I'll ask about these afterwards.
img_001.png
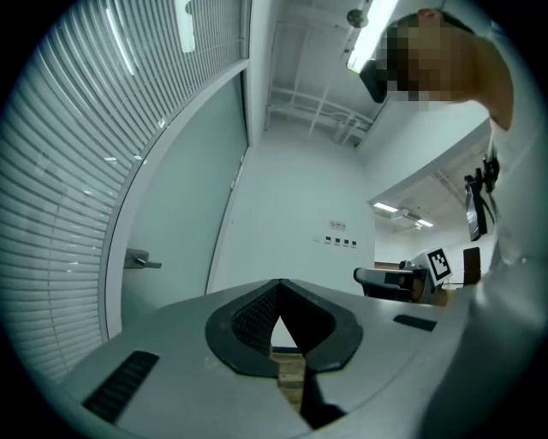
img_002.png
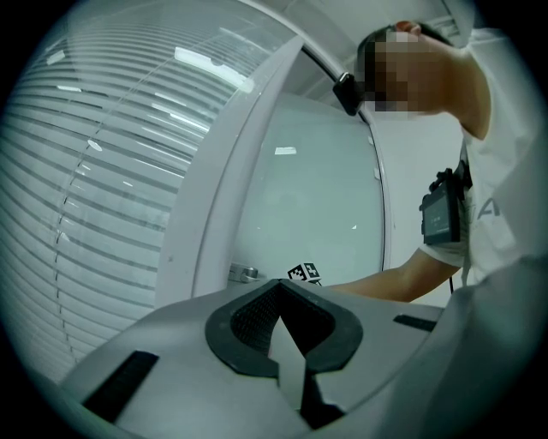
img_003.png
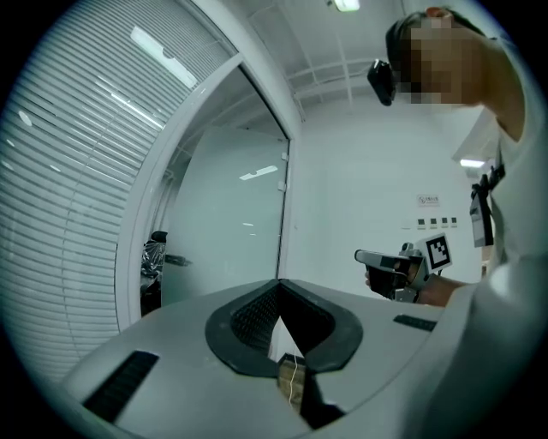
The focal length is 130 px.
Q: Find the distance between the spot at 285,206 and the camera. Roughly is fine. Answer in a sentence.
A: It's 1.1 m away.
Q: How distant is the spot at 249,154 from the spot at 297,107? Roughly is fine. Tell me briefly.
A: Roughly 1.5 m.
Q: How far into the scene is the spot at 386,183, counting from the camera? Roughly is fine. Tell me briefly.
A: Maybe 1.0 m.
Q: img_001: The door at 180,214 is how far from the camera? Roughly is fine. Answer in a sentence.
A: It's about 0.6 m away.
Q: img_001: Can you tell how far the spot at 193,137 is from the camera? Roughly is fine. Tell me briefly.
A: 0.5 m from the camera.
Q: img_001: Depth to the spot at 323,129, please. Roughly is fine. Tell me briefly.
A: Roughly 2.2 m from the viewpoint.
